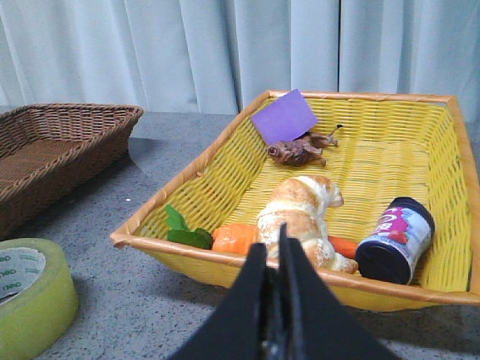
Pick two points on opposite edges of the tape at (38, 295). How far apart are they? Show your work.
Physical span ≈ 9.9 cm
Edge pixels: (39, 239), (39, 353)
Apparent span = 353 − 239 = 114 px
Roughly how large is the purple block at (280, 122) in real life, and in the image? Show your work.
Physical span ≈ 7.8 cm
Edge pixels: (261, 134), (308, 105)
Apparent span = √((308 − 261)² + (134 − 105)²) = 55 px
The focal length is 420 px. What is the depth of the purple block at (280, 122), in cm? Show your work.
Distance from the camera = focal length × physical span / apparent span = 420 × 7.8 / 55 = 59.6 cm
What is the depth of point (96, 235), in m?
0.466
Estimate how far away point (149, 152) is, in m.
0.673
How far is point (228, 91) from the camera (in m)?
0.801
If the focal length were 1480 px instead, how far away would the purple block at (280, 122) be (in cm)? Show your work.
Distance from the camera = focal length × physical span / apparent span = 1480 × 7.8 / 55 = 209.9 cm
